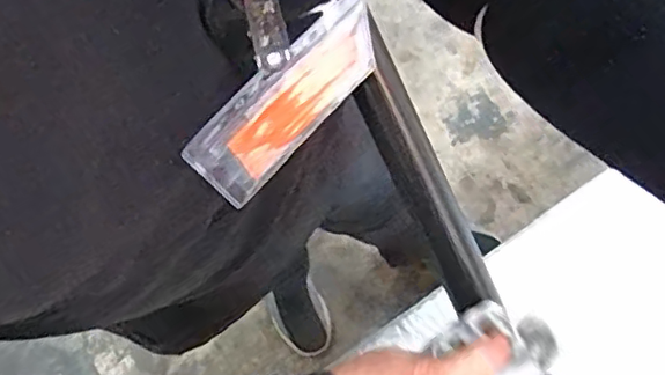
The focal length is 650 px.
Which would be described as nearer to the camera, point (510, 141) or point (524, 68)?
point (524, 68)

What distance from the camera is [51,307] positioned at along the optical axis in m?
0.282

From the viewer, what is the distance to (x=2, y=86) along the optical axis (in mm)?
191

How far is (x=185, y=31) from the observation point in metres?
0.220

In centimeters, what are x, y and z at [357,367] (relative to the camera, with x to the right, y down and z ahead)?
(1.8, 11.8, 43.6)

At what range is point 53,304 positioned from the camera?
0.920ft

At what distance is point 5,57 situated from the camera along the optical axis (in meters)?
0.187

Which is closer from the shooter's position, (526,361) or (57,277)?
(57,277)

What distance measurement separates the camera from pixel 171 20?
21.3cm

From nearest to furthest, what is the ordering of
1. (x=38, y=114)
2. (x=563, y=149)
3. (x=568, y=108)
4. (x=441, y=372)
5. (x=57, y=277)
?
(x=38, y=114) → (x=568, y=108) → (x=57, y=277) → (x=441, y=372) → (x=563, y=149)

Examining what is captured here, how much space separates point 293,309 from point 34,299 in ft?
3.446

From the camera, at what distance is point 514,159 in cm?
135.6

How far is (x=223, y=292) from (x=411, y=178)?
0.177 meters

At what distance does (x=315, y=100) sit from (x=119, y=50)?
0.117m

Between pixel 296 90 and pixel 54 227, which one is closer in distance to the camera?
pixel 54 227

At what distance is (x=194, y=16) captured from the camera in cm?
21.7

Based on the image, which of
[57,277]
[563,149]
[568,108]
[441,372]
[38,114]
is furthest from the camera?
[563,149]

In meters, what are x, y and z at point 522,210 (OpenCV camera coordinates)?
(0.398, 0.047, 1.341)

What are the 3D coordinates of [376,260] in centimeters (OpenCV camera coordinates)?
(9.2, 14.8, 133.0)

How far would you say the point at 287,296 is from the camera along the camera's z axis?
128.9 centimetres

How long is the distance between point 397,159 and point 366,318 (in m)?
0.923

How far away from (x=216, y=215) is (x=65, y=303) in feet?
0.251

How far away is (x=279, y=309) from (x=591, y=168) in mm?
693
